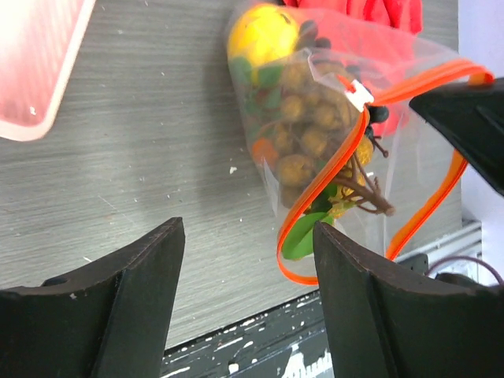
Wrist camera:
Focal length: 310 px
- In this image, is the pink basket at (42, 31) less than 42cm from the tips of the fingers? (Y/N)
- Y.
